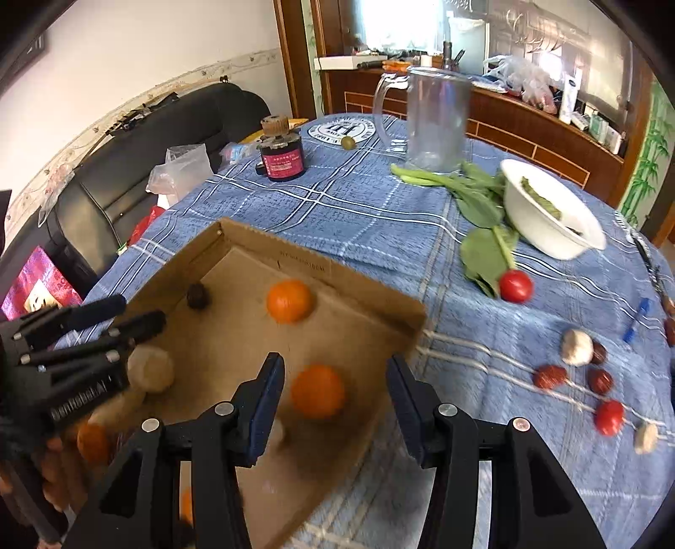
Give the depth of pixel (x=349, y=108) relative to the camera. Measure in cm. Its depth is about 91.4 cm.
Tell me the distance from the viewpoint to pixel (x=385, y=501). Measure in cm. Around 11.4 cm.
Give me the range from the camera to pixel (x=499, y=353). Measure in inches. I'd say 6.3 in.
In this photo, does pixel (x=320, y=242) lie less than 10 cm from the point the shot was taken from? no
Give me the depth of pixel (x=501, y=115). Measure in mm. The camera is 511 mm from pixel (x=501, y=115).
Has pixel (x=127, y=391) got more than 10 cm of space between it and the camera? yes
